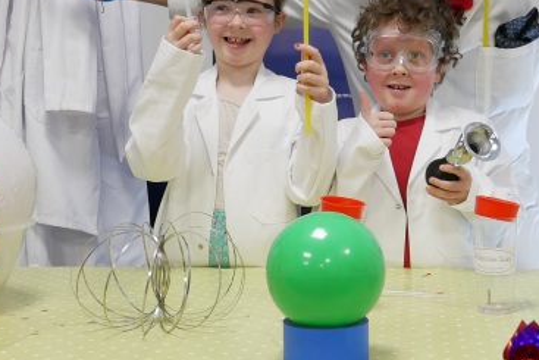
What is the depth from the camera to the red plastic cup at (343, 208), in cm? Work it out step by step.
Edges: (321, 200), (363, 212)
True size across the line of sight ≈ 7.7 cm
Size in the image = sqrt((363 - 321)^2 + (212 - 200)^2) = 44 px
Focal length ≈ 950 px
Distance = focal length * true size / size in the image = 950 * 7.7 / 44 = 166.2 cm
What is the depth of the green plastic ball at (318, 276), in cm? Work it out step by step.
Edges: (264, 268), (386, 268)
True size across the line of sight ≈ 15.4 cm
Size in the image = 386 - 264 = 122 px
Distance = focal length * true size / size in the image = 950 * 15.4 / 122 = 119.9 cm
